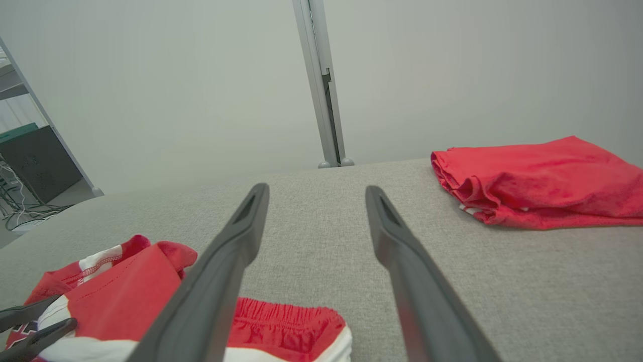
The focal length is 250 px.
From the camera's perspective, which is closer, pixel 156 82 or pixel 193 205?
pixel 193 205

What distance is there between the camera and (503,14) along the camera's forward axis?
0.507 m

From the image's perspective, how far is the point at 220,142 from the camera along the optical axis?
2.527 ft

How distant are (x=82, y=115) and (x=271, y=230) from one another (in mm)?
949

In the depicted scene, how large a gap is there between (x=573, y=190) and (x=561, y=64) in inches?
20.03

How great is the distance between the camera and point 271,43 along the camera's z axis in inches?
23.93

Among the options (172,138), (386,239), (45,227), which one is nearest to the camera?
(386,239)

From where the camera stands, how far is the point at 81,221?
0.439 metres

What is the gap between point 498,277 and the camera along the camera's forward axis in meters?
0.196

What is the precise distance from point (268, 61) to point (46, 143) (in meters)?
2.135

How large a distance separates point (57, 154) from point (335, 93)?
7.486 feet

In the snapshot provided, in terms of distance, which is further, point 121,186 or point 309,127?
point 121,186

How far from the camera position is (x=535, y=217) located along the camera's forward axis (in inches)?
8.99

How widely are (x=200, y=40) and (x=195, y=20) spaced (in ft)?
0.151

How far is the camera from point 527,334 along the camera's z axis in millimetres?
158

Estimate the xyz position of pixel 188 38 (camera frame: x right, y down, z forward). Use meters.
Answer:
(-0.345, -0.364, 0.632)

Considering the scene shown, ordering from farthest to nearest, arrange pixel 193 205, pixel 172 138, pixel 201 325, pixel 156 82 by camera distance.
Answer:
pixel 172 138
pixel 156 82
pixel 193 205
pixel 201 325

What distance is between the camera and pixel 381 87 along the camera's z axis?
0.621 metres

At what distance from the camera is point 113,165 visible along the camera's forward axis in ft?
2.930

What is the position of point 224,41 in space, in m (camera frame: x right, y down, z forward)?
(-0.243, -0.347, 0.623)

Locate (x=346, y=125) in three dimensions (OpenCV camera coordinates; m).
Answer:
(0.075, -0.146, 0.686)

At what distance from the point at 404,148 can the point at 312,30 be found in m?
0.386

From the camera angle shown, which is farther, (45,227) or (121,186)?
(121,186)
